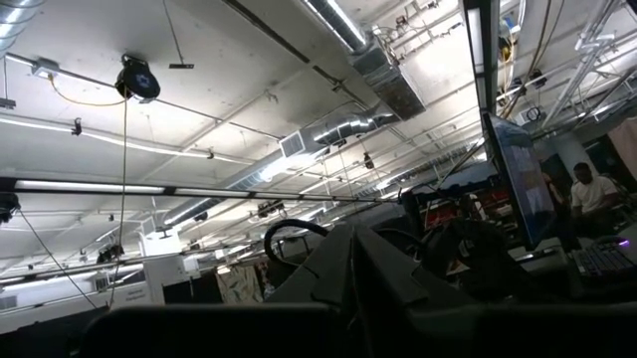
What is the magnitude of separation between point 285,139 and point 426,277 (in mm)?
4180

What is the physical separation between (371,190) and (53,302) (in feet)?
16.565

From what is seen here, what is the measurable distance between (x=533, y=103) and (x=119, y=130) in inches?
220.60

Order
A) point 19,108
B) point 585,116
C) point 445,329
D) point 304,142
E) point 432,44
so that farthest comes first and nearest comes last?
point 585,116 → point 304,142 → point 432,44 → point 19,108 → point 445,329

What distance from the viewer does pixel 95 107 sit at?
2.722 m

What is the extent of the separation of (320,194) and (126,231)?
10.538 feet

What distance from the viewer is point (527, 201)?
1.069m

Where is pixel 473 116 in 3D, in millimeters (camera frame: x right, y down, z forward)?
(2420, -1041, 5114)

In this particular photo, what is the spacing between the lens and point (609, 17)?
353.2 centimetres

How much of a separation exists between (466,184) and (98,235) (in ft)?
17.886

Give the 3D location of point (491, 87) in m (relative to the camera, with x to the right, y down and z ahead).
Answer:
(1.658, -0.929, 3.126)

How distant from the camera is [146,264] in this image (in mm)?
5140

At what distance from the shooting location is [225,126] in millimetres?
3699

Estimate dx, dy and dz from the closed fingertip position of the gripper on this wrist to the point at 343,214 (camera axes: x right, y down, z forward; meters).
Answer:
(0.386, 0.549, 5.593)

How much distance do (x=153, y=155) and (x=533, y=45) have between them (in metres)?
4.681

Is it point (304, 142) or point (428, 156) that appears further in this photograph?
point (428, 156)

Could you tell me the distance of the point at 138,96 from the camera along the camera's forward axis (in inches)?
98.58

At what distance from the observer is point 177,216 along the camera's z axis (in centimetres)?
492.7

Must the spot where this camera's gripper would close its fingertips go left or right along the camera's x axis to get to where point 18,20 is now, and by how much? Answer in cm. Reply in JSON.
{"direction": "left", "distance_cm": 152.8}

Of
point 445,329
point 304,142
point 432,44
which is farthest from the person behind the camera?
point 304,142

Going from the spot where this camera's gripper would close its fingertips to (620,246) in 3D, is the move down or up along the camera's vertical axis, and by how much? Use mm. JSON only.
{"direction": "down", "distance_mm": 215}

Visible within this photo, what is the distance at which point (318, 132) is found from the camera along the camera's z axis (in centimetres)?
400.7

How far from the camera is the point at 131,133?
127.44 inches

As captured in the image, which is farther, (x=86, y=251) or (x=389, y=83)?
(x=86, y=251)

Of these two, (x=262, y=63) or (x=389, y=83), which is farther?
(x=389, y=83)

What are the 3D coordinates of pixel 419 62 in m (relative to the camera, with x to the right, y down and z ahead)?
(1.077, -1.318, 3.527)

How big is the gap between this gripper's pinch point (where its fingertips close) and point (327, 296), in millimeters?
50
